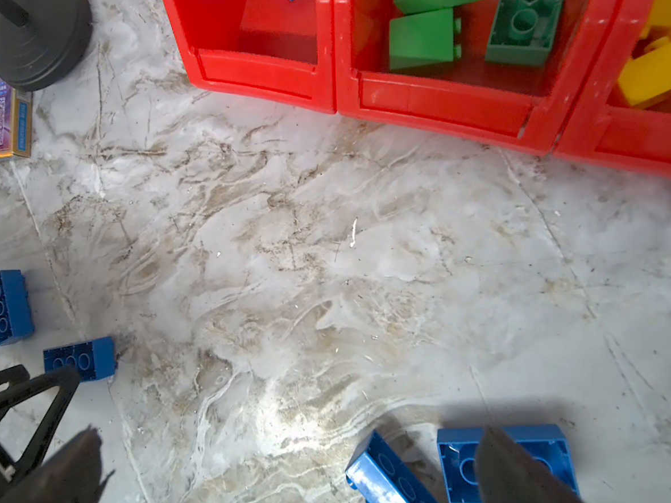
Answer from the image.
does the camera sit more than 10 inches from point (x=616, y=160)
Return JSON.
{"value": false}
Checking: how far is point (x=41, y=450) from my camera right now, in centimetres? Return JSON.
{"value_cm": 23.4}
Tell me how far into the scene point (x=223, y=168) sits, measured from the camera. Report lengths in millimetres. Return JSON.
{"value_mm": 299}
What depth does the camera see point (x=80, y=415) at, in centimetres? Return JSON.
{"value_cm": 33.4}
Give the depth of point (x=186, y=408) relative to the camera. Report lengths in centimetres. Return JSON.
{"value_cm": 30.3}
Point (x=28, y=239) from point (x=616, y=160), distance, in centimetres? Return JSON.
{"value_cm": 48.1}
